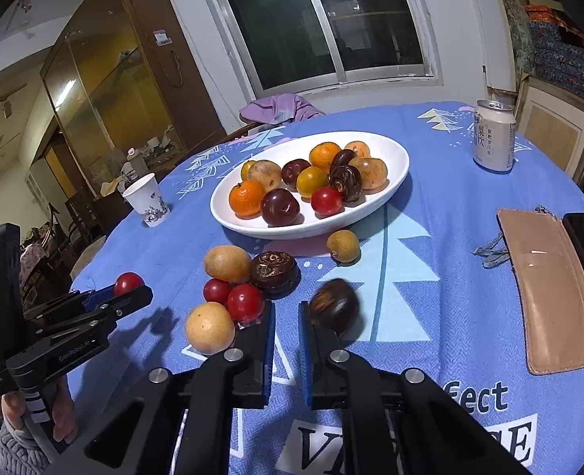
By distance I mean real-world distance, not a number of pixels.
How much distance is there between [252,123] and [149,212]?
946mm

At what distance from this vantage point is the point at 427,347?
0.130m

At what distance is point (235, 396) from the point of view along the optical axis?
0.204ft

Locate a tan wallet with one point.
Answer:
(552, 289)

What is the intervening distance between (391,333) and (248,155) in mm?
479

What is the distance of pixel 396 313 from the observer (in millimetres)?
158

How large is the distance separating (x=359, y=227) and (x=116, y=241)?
0.465 metres

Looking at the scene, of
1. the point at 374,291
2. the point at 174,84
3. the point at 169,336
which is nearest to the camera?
the point at 374,291

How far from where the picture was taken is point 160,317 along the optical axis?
22.2 centimetres

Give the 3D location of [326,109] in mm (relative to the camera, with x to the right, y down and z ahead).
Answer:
(205, -750, 1293)

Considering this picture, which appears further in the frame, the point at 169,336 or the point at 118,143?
the point at 118,143

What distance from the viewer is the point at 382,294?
6.87 inches

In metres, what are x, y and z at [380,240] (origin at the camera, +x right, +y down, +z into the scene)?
(0.082, 0.003, 0.219)

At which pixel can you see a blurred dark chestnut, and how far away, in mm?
(335, 305), 132 mm

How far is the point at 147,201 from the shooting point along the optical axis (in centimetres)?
37.9

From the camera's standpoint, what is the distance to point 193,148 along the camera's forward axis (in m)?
1.191

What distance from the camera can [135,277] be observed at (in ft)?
0.567

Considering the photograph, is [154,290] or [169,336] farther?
[154,290]

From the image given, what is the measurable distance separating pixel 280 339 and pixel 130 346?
0.171 m
